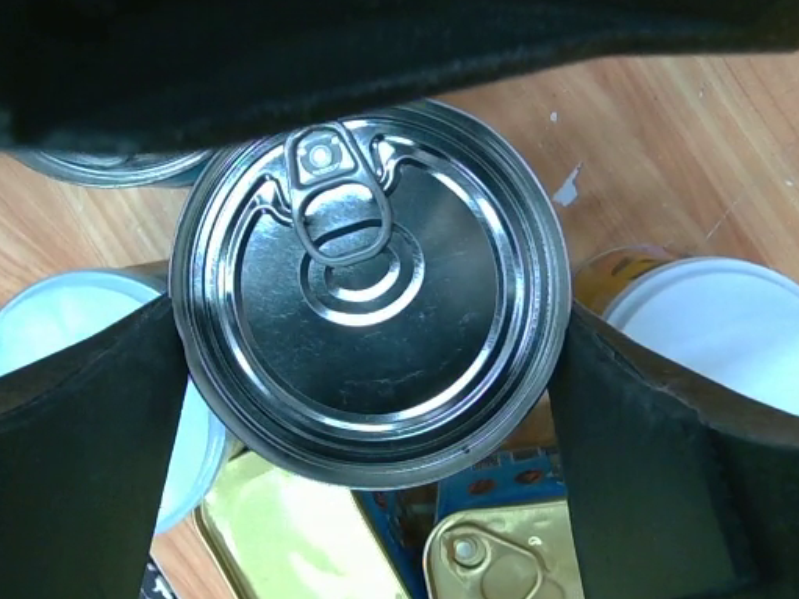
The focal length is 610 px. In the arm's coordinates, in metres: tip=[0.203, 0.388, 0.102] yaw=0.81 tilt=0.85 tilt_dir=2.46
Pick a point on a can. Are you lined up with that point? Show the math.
Can: at (371, 283)
Where the gripper would land if it went straight down: (369, 308)
Gap right in the picture ~ 0.003 m
Gap up in the picture ~ 0.008 m
Picture right, in the arm's axes = (cos(yaw), sin(yaw)) = (cos(0.81), sin(0.81)) = (0.689, 0.724)
Picture up, in the arm's axes = (-sin(yaw), cos(yaw)) = (-0.724, 0.689)
Move = gap right * picture right + gap up * picture up = 0.003 * (0.689, 0.724) + 0.008 * (-0.724, 0.689) = (-0.004, 0.008) m
Goal = tip + move = (0.203, 0.388) + (-0.004, 0.008) = (0.199, 0.396) m
Distance to move = sqrt((-0.004)**2 + 0.008**2) = 0.009 m
Lined up (within 0.02 m)? 0.009 < 0.02, so yes
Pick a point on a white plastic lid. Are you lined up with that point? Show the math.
White plastic lid: at (732, 319)
Where the gripper would land if it went straight down: (369, 308)
Gap right in the picture ~ 0.092 m
Gap up in the picture ~ -0.004 m
Picture right, in the arm's axes = (cos(yaw), sin(yaw)) = (cos(0.81), sin(0.81)) = (0.689, 0.724)
Picture up, in the arm's axes = (-sin(yaw), cos(yaw)) = (-0.724, 0.689)
Move = gap right * picture right + gap up * picture up = 0.092 * (0.689, 0.724) + (-0.004) * (-0.724, 0.689) = (0.066, 0.064) m
Goal = tip + move = (0.203, 0.388) + (0.066, 0.064) = (0.269, 0.452) m
Distance to move = sqrt(0.066**2 + 0.064**2) = 0.092 m
Lined up (within 0.02 m)? 0.092 >= 0.02, so no
